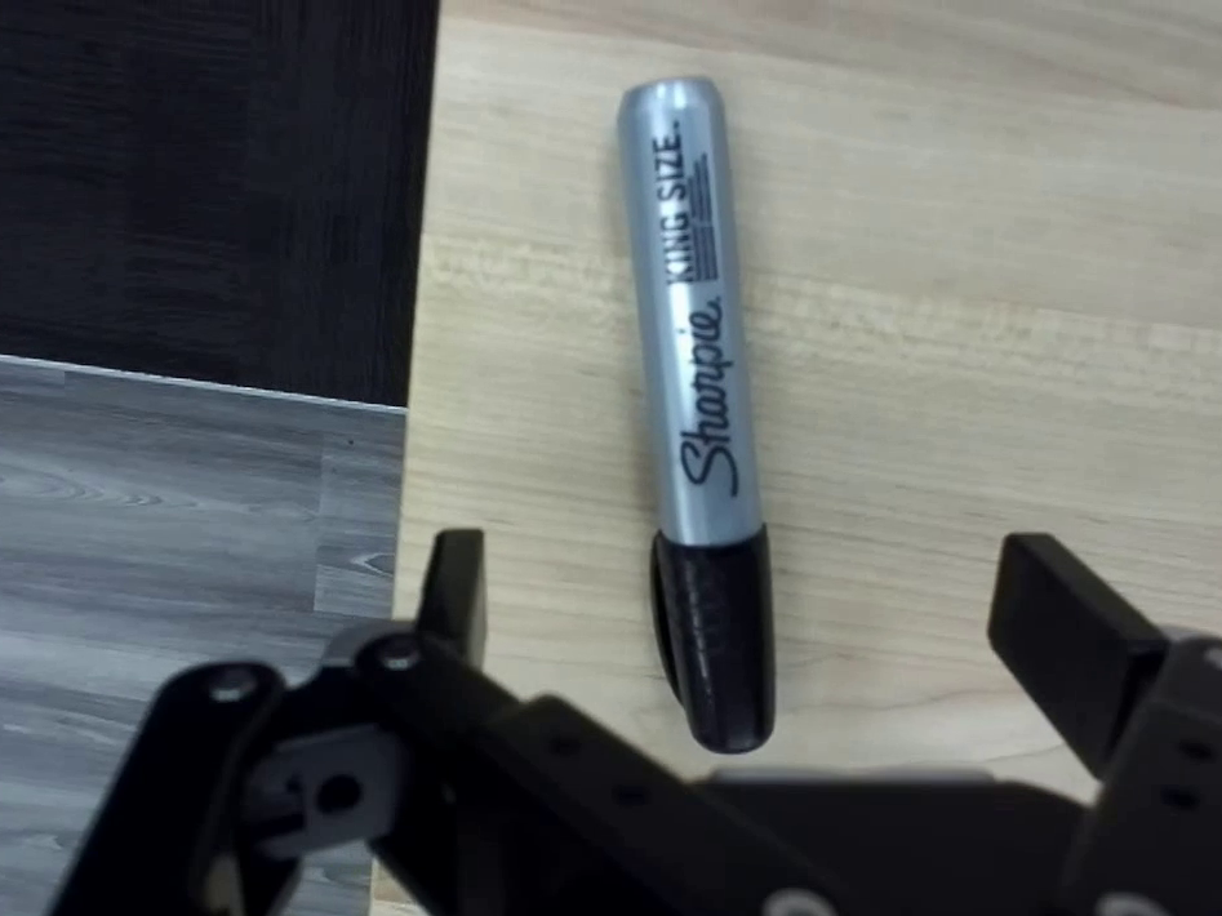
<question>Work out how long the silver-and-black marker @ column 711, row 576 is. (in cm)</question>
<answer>approximately 13.7 cm</answer>
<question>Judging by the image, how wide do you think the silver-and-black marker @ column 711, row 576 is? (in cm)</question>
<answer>approximately 2.0 cm</answer>
